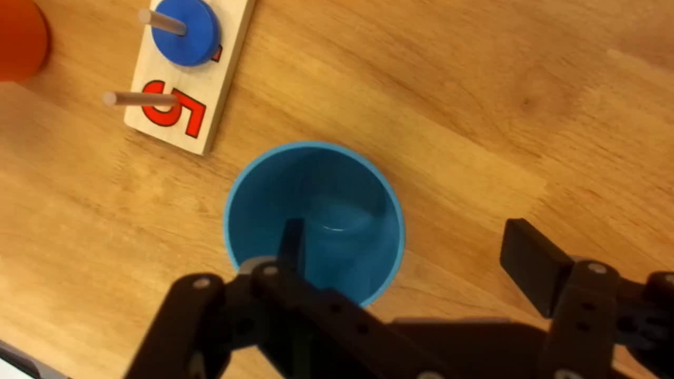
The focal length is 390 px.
If you stretched a string from the blue cup at (339, 202) straight to the point at (273, 134), how long would it be? A rough figure will do.
=> roughly 6 centimeters
Does the camera see the point at (23, 340) from a shorter distance than the blue cup at (339, 202)? Write 1 for yes and 0 for no.
=> 0
Identify the one closer to the camera: the point at (31, 249) or the point at (273, 134).
=> the point at (273, 134)
